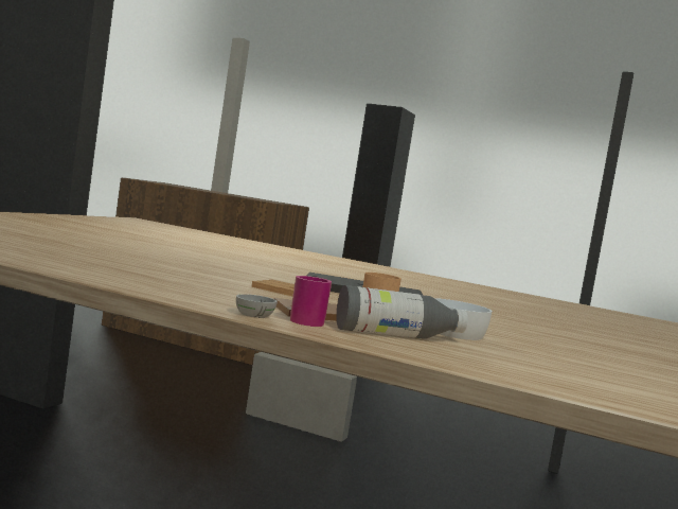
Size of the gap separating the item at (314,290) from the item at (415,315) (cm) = 1.5
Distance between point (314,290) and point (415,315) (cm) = 13.1
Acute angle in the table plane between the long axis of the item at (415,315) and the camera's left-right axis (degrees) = 14
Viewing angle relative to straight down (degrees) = 85
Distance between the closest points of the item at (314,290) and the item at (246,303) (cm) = 1.9
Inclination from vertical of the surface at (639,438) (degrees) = 0
